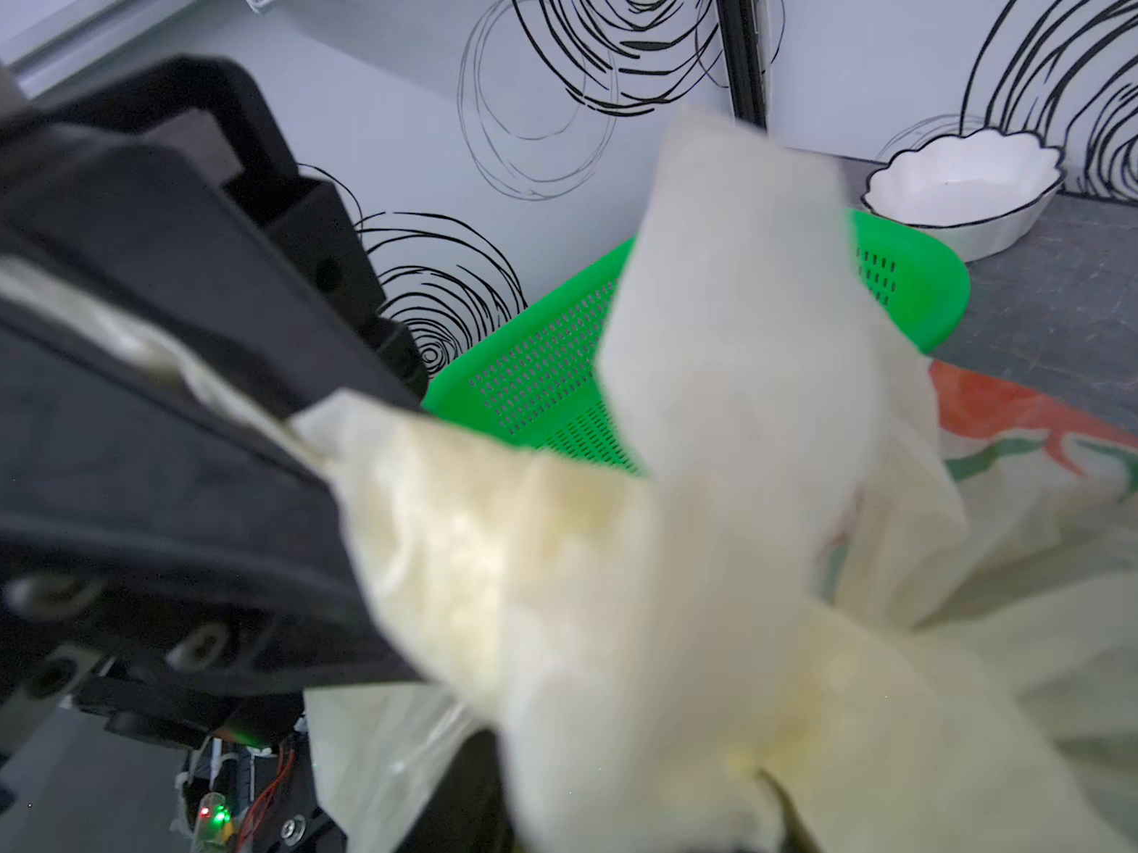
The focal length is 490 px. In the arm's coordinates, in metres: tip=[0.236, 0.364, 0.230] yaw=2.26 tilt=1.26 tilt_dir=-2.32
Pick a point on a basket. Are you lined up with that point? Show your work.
Basket: pixel (518, 388)
Where the gripper would land if lowered vertically: (772, 848)
Error right in the picture: about -0.151 m
Error up in the picture: about 0.316 m
Picture right, in the arm's axes = (cos(yaw), sin(yaw)) = (cos(2.26), sin(2.26)) = (-0.636, 0.772)
Picture up, in the arm's axes = (-sin(yaw), cos(yaw)) = (-0.772, -0.636)
Move = error right * picture right + error up * picture up = -0.151 * (-0.636, 0.772) + 0.316 * (-0.772, -0.636) = (-0.148, -0.318) m
New position = tip + move = (0.236, 0.364) + (-0.148, -0.318) = (0.088, 0.046) m
Distance to move = sqrt((-0.148)^2 + (-0.318)^2) = 0.351 m
Lined up (within 0.02 m)? 0.351 >= 0.02, so no
